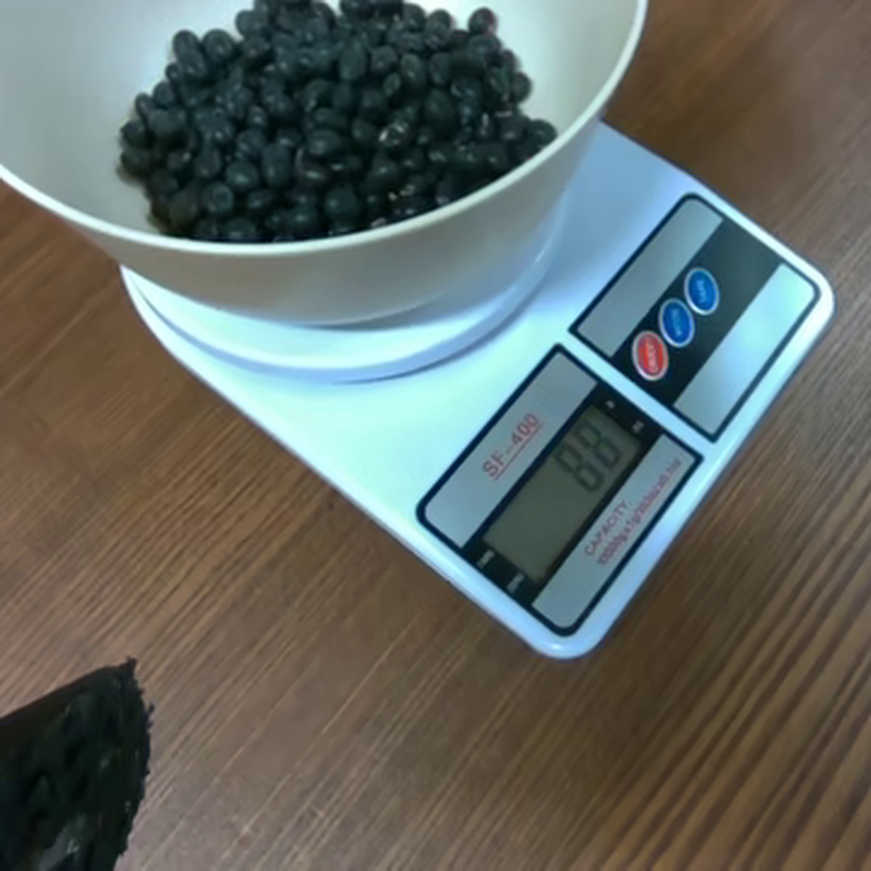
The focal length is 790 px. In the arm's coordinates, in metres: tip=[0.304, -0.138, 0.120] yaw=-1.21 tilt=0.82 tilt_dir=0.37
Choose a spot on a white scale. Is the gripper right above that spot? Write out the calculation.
White scale: at (523, 419)
Going straight down, the gripper lands at: (527, 729)
Offset right in the picture ≈ -0.001 m
Offset up in the picture ≈ 0.084 m
Picture right, in the arm's axes = (cos(yaw), sin(yaw)) = (cos(-1.21), sin(-1.21)) = (0.353, -0.936)
Picture up, in the arm's axes = (-sin(yaw), cos(yaw)) = (0.936, 0.353)
Move = offset right × picture right + offset up × picture up = -0.001 × (0.353, -0.936) + 0.084 × (0.936, 0.353) = (0.078, 0.031) m
New position = tip + move = (0.304, -0.138) + (0.078, 0.031) = (0.382, -0.107) m
Length of the move = √(0.078² + 0.031²) = 0.084 m
Lined up (within 0.02 m)? 0.084 ≥ 0.02, so no
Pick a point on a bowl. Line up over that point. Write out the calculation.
Bowl: at (35, 64)
Going straight down, the gripper lands at: (527, 729)
Offset right in the picture ≈ -0.131 m
Offset up in the picture ≈ 0.162 m
Picture right, in the arm's axes = (cos(yaw), sin(yaw)) = (cos(-1.21), sin(-1.21)) = (0.353, -0.936)
Picture up, in the arm's axes = (-sin(yaw), cos(yaw)) = (0.936, 0.353)
Move = offset right × picture right + offset up × picture up = -0.131 × (0.353, -0.936) + 0.162 × (0.936, 0.353) = (0.105, 0.180) m
New position = tip + move = (0.304, -0.138) + (0.105, 0.180) = (0.409, 0.042) m
Length of the move = √(0.105² + 0.180²) = 0.208 m
Lined up before the move (within 0.02 m)? 0.208 ≥ 0.02, so no
